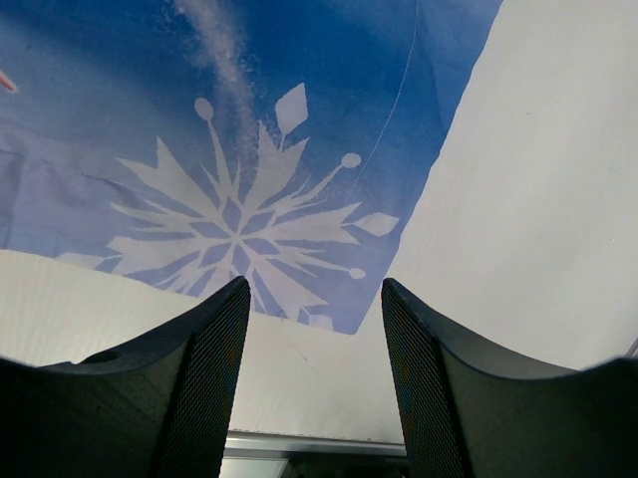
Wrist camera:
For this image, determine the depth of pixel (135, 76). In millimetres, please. 169 mm
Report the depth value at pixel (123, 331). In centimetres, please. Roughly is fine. 22 cm
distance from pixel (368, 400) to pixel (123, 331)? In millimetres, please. 184 mm
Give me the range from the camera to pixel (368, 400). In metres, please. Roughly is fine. 0.30 m
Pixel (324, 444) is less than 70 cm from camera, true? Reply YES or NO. YES
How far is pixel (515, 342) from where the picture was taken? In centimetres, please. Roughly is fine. 32 cm
